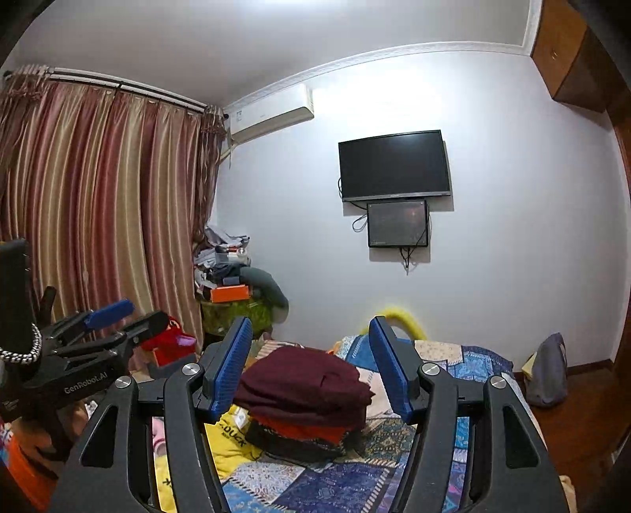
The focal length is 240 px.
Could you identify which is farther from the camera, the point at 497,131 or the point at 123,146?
the point at 123,146

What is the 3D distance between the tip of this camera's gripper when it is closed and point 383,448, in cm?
53.4

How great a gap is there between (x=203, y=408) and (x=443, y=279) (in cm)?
161.7

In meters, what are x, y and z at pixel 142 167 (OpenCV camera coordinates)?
(-1.358, -0.776, 1.563)

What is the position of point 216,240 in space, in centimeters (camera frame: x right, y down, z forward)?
(-83.7, -19.5, 212.9)

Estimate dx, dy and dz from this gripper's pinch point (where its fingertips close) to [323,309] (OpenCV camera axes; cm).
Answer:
(11.8, 33.9, 172.6)

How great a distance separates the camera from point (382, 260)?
160.1cm

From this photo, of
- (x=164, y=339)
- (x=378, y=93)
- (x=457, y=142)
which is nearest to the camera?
(x=164, y=339)

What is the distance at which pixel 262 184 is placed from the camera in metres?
2.05

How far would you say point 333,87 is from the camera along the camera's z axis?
5.345 ft

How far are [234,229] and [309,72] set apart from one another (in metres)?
1.62

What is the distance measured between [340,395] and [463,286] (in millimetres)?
1315

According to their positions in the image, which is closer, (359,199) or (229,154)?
(359,199)

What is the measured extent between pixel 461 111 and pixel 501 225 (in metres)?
0.82

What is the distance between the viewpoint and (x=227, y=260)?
1.88 meters

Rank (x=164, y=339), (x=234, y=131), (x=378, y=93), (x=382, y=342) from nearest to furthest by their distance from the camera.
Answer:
(x=382, y=342) < (x=164, y=339) < (x=378, y=93) < (x=234, y=131)

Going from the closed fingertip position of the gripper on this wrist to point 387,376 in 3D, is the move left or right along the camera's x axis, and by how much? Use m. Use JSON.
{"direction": "right", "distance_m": 0.031}

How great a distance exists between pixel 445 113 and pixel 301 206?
4.348 ft

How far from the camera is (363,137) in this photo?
1578 millimetres

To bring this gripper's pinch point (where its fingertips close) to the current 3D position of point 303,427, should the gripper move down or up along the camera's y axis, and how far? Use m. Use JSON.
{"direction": "down", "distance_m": 0.311}

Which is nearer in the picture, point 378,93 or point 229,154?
point 378,93

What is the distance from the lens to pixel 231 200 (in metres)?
2.25

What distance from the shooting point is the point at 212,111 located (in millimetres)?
1999

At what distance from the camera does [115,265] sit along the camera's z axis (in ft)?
4.43

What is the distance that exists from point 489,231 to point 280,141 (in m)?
1.78

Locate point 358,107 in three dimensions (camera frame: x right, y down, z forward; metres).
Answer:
(0.386, -1.166, 1.557)

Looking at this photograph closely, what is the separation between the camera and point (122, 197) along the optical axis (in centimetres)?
138.5
